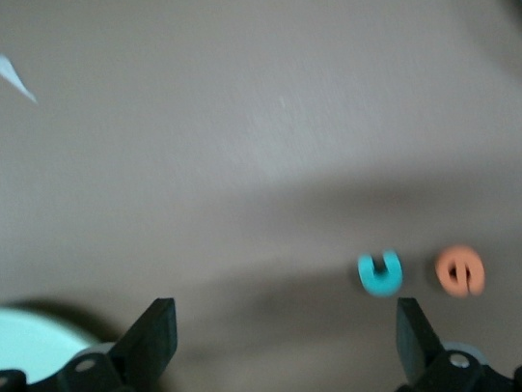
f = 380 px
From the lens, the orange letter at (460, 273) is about 8 inches away.
